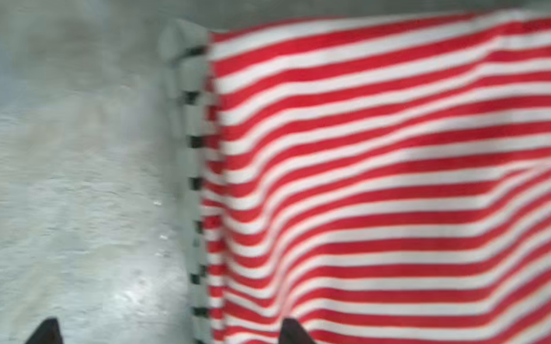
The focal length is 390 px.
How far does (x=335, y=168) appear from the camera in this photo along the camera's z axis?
0.568ft

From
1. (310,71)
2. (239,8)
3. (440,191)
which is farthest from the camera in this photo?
(440,191)

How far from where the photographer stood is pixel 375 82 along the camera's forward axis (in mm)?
158

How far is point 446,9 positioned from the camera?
0.200m

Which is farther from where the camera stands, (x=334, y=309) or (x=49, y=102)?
(x=334, y=309)

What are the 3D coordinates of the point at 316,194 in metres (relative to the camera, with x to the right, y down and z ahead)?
(0.014, 0.008, 0.175)

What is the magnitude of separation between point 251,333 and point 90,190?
0.090 meters

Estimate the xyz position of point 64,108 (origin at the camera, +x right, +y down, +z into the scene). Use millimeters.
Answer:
(-92, -25, 154)

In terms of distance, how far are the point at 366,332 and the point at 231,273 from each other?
0.069 metres

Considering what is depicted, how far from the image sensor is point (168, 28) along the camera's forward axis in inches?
6.27

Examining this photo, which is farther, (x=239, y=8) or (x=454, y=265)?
(x=454, y=265)

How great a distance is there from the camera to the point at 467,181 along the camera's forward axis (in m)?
0.194

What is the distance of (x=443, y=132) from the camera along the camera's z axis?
0.185 m

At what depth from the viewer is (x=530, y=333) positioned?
0.700 feet

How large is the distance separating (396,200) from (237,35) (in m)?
0.101

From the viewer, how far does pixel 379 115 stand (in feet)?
0.547

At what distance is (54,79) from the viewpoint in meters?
0.149

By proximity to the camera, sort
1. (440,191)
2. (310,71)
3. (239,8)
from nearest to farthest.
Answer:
(310,71), (239,8), (440,191)

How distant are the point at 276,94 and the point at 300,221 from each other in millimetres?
56

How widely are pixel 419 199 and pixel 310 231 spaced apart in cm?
4.8

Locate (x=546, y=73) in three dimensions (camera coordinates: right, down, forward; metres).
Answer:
(0.100, -0.038, 0.180)

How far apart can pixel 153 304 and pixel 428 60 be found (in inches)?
6.32

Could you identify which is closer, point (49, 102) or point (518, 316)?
point (49, 102)
